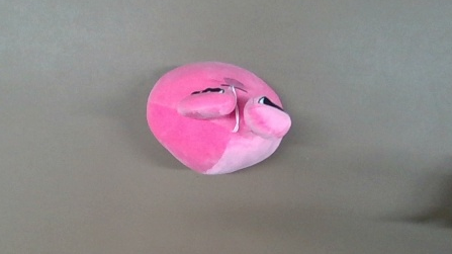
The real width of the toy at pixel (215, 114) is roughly 167 mm.
